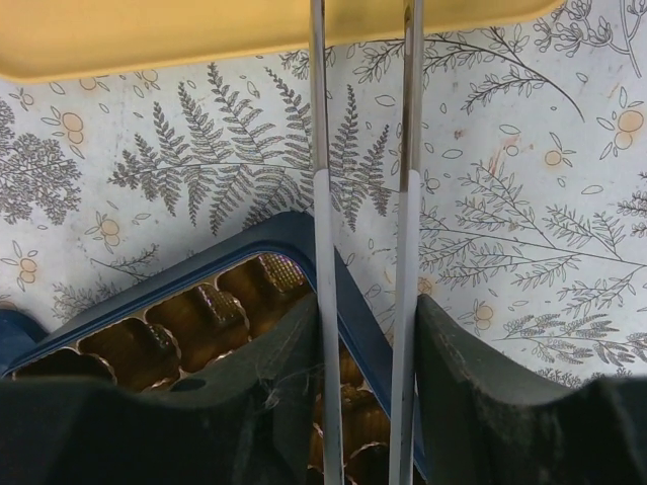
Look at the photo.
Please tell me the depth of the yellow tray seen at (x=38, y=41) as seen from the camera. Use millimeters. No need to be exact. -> About 220 millimetres from the camera.
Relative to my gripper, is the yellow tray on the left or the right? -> The answer is left.
